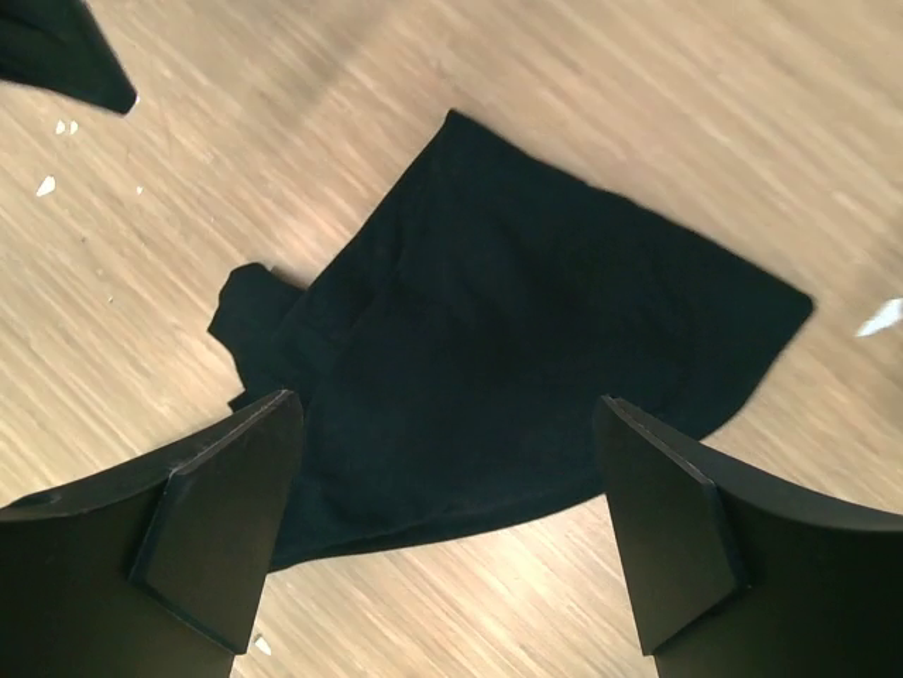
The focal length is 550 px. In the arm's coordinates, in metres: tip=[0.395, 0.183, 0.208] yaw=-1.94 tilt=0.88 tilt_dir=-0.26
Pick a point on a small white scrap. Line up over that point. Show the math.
Small white scrap: pixel (48, 184)
Where the gripper would land: (489, 368)
Offset right in the image ≈ -0.307 m
Offset up in the image ≈ 0.123 m
Image right, in the arm's axes = (cos(yaw), sin(yaw)) = (cos(-1.94), sin(-1.94)) = (-0.361, -0.933)
Image up, in the arm's axes = (-sin(yaw), cos(yaw)) = (0.933, -0.361)
Move = offset right × image right + offset up × image up = -0.307 × (-0.361, -0.933) + 0.123 × (0.933, -0.361) = (0.226, 0.242) m
New position = tip + move = (0.395, 0.183) + (0.226, 0.242) = (0.621, 0.425) m
Distance to move = √(0.226² + 0.242²) = 0.331 m
Lined up before the move (within 0.02 m)? 0.331 ≥ 0.02, so no
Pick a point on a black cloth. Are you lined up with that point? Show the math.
Black cloth: pixel (505, 293)
Where the gripper would land: (489, 368)
Offset right in the image ≈ 0.010 m
Offset up in the image ≈ 0.044 m
Image right, in the arm's axes = (cos(yaw), sin(yaw)) = (cos(-1.94), sin(-1.94)) = (-0.361, -0.933)
Image up, in the arm's axes = (-sin(yaw), cos(yaw)) = (0.933, -0.361)
Move = offset right × image right + offset up × image up = 0.010 × (-0.361, -0.933) + 0.044 × (0.933, -0.361) = (0.037, -0.025) m
New position = tip + move = (0.395, 0.183) + (0.037, -0.025) = (0.432, 0.158) m
Distance to move = √(0.037² + (-0.025)²) = 0.045 m
Lined up (within 0.02 m)? 0.045 ≥ 0.02, so no
